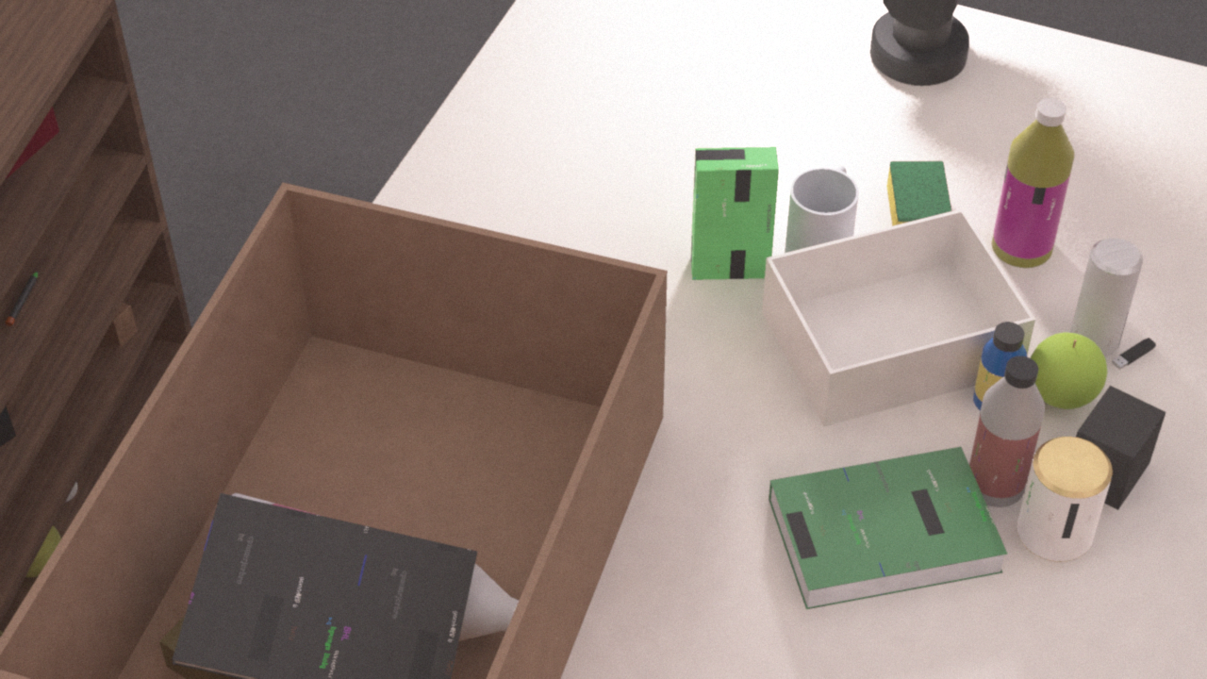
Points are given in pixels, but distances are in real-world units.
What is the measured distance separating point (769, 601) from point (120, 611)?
0.61 metres

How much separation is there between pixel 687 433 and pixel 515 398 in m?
0.18

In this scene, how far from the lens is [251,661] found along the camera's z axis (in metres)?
1.75

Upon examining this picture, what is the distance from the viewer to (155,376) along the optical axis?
3.03 meters

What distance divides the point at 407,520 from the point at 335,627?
226 mm

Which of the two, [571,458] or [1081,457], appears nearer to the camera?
[1081,457]

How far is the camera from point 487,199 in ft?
7.54

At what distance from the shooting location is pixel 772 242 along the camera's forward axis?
7.120ft

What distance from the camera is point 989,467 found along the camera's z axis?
77.25 inches

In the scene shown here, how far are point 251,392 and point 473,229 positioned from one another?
0.29 m

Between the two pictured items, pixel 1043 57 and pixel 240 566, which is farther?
pixel 1043 57

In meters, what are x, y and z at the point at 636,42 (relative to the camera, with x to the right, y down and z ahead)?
(0.040, -0.367, 2.483)

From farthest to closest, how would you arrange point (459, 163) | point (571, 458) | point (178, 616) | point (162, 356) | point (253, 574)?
point (162, 356) → point (459, 163) → point (571, 458) → point (178, 616) → point (253, 574)

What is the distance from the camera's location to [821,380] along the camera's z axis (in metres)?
2.04

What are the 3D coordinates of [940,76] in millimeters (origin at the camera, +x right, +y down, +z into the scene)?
(406, -316, 2415)

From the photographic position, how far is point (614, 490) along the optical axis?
1913 mm

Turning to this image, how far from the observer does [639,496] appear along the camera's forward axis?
2.01 meters
